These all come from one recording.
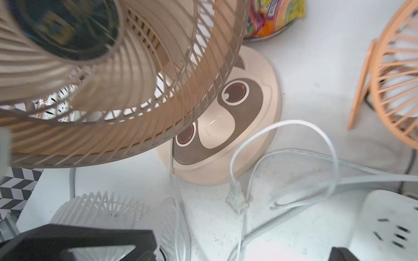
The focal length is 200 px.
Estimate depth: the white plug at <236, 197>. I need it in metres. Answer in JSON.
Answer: {"estimate_m": 0.259}
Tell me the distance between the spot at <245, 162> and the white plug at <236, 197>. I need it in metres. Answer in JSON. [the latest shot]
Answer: {"estimate_m": 0.044}
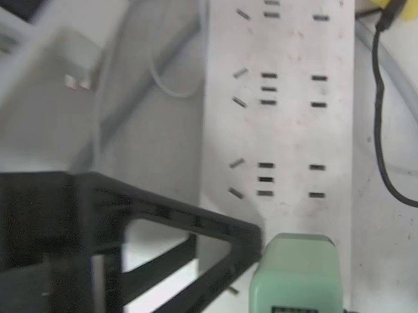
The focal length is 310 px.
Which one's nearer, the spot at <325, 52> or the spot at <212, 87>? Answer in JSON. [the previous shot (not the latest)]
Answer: {"estimate": "spot at <212, 87>"}
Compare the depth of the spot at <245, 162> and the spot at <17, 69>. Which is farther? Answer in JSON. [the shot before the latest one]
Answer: {"estimate": "spot at <245, 162>"}
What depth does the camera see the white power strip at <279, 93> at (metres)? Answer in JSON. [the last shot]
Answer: {"estimate_m": 0.152}
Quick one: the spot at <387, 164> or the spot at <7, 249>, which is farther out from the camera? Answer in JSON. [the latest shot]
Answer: {"estimate": "spot at <387, 164>"}
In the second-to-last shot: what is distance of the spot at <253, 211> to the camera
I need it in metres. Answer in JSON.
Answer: {"estimate_m": 0.244}
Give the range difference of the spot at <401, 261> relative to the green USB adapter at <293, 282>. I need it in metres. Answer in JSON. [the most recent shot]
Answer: {"estimate_m": 0.080}
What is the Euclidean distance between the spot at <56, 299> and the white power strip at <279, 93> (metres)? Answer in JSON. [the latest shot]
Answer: {"estimate_m": 0.117}
